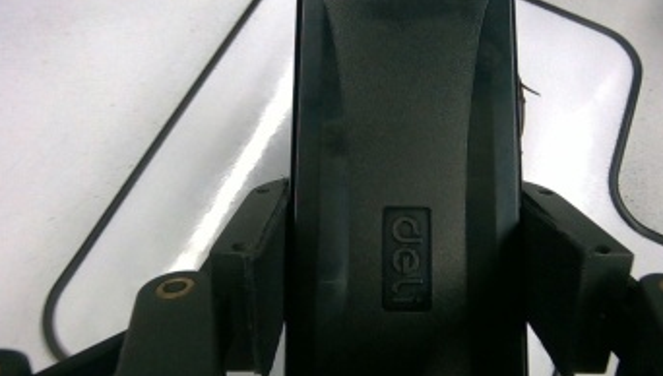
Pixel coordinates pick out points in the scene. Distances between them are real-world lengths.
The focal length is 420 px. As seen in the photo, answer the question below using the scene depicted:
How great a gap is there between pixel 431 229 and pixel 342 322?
2.4 centimetres

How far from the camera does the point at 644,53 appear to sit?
0.176m

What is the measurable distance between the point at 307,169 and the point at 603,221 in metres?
0.126

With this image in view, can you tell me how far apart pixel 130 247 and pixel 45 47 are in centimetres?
9.3

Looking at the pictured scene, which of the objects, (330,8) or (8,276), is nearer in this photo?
(330,8)

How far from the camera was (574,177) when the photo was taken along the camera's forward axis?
0.154 m

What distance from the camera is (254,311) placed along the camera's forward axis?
6.7cm

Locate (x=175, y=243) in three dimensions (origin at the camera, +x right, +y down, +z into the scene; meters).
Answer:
(-0.054, 0.019, 0.150)

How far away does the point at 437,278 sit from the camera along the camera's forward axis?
0.251ft

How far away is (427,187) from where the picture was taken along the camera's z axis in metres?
0.080

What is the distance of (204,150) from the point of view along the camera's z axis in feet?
0.525

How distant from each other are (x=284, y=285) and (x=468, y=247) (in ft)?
0.115

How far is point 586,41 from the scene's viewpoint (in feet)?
0.568

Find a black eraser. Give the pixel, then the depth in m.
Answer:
(402, 206), 0.080 m

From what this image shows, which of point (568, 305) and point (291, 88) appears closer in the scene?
point (568, 305)

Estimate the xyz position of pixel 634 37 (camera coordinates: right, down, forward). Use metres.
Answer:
(0.137, -0.068, 0.178)

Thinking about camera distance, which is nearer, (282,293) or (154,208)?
(282,293)

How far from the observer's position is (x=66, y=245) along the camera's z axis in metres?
0.152
